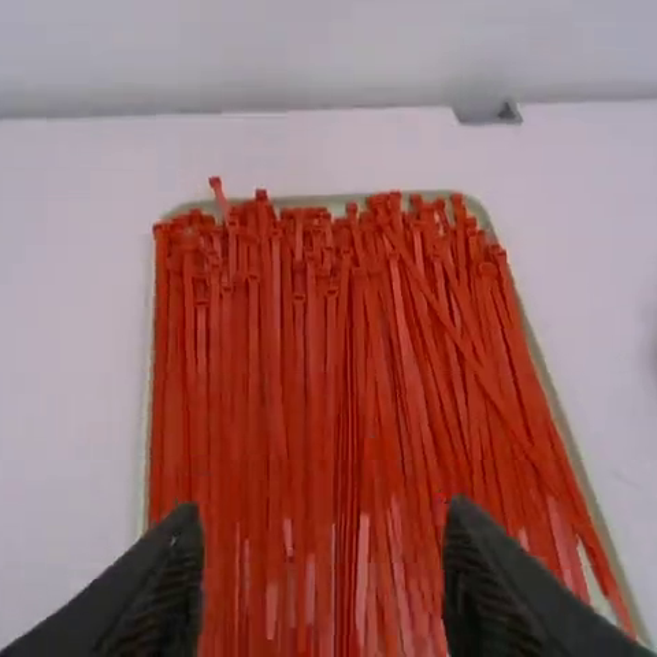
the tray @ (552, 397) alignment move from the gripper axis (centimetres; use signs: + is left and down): -15.2, 12.0
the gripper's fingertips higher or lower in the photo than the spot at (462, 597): higher
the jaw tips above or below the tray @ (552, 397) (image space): below
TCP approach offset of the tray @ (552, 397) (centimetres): 22.7
